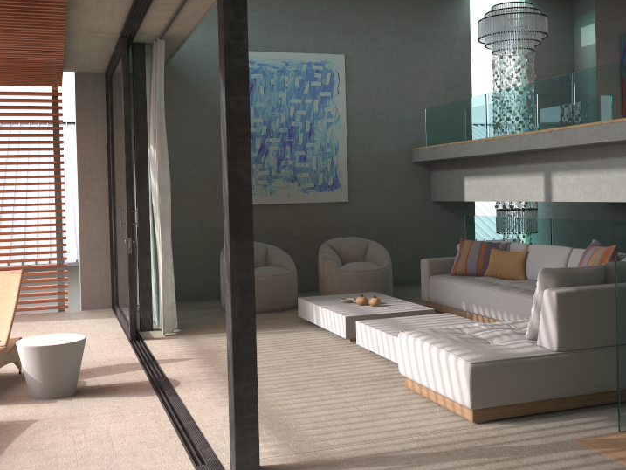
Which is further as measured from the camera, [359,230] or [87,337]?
[359,230]

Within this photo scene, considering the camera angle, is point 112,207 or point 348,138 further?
point 348,138

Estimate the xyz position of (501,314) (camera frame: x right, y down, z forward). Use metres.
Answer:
(1.78, 0.75, 7.31)

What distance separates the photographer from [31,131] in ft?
56.5

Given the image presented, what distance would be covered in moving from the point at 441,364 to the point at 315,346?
7.63 ft

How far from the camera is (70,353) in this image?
5.47 m

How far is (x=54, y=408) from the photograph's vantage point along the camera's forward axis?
5250 millimetres

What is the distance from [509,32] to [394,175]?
8.47 feet

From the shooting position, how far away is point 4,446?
14.7ft

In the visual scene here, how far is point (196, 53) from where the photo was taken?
1003 centimetres

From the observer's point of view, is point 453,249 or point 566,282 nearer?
point 566,282

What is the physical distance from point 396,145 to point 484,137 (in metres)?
1.72

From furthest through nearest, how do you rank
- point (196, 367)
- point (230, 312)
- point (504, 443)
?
point (196, 367), point (504, 443), point (230, 312)

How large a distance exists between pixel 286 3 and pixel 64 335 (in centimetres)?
621

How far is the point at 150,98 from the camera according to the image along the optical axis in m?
8.12

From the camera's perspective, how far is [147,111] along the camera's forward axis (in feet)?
27.6

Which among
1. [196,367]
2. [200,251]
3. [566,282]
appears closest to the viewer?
[566,282]

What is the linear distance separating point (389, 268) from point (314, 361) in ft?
10.9

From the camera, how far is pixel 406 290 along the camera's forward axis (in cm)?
1058

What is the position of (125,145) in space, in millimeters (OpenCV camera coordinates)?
(-1790, -856, 7362)

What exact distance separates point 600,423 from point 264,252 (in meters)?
5.66

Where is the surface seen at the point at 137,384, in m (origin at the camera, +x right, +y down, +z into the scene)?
(-1.30, 1.11, 5.82)

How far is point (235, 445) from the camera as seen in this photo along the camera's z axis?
12.5 feet
